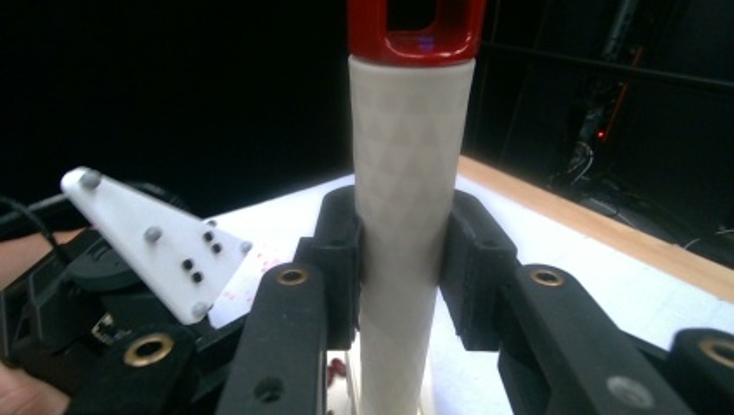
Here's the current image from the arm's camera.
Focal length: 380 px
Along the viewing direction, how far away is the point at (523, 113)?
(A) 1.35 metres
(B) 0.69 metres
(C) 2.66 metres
A
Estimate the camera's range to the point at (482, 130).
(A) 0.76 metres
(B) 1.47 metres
B
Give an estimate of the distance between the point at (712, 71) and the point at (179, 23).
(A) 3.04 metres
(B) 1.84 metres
B
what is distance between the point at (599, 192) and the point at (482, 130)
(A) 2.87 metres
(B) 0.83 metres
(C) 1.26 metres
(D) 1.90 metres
B
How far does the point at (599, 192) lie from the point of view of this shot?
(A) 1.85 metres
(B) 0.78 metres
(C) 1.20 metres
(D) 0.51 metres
A
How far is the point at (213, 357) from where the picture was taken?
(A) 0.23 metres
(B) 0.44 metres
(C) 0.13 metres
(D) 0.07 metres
D
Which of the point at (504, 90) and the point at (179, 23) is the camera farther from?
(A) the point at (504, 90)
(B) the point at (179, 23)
A
